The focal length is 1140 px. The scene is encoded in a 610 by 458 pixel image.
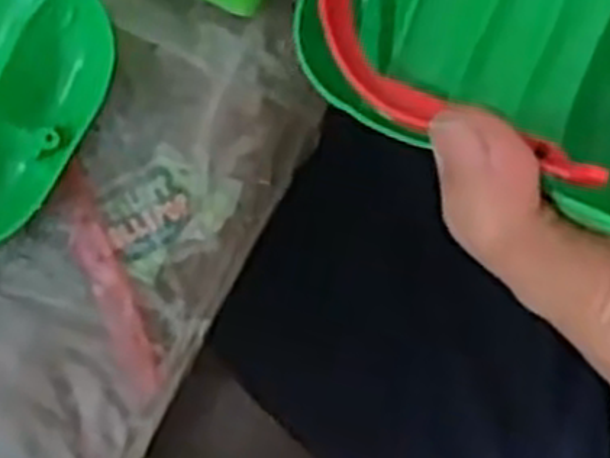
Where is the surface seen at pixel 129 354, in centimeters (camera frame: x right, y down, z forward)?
(-4.5, 3.2, 29.2)

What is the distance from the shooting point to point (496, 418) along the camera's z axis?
1.324 ft

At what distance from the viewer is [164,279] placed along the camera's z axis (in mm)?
296

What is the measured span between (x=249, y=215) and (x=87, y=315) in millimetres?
50

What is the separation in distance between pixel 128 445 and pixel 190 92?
9.4cm

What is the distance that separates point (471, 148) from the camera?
24.0 cm

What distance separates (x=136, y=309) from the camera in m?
0.294

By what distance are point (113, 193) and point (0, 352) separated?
0.164 feet

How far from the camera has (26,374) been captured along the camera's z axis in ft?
0.942

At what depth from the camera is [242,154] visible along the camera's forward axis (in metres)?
0.301

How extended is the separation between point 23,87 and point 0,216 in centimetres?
3.6

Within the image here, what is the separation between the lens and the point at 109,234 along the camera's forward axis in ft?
0.965

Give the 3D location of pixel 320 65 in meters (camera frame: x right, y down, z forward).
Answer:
(0.004, -0.038, 0.266)

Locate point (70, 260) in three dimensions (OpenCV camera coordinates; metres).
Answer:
(-0.061, 0.008, 0.292)

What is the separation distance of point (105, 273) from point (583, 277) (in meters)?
0.118

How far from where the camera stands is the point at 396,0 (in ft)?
0.923

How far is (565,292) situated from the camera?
0.268 m
